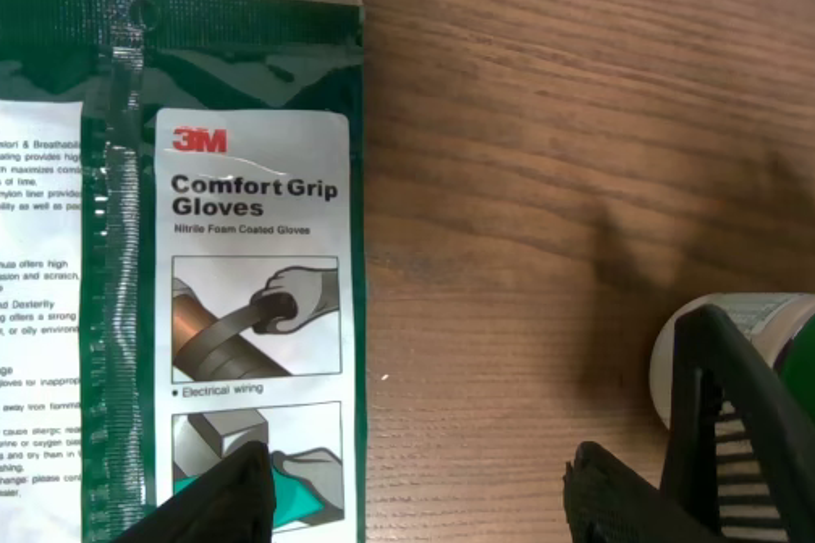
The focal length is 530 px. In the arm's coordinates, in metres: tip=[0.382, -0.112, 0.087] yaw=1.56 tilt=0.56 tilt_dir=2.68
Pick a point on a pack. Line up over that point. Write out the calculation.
Pack: at (133, 277)
Where the gripper would land: (350, 396)
Gap right in the picture ≈ -0.066 m
Gap up in the picture ≈ 0.038 m
Picture right, in the arm's axes = (cos(yaw), sin(yaw)) = (cos(1.56), sin(1.56)) = (0.011, 1.000)
Picture up, in the arm's axes = (-sin(yaw), cos(yaw)) = (-1.000, 0.011)
Move = gap right · picture right + gap up · picture up = -0.066 · (0.011, 1.000) + 0.038 · (-1.000, 0.011) = (-0.039, -0.066) m
New position = tip + move = (0.382, -0.112) + (-0.039, -0.066) = (0.343, -0.178) m
Length of the move = √((-0.039)² + (-0.066)²) = 0.077 m
Lined up to begin with (within 0.02 m)? 0.077 ≥ 0.02, so no
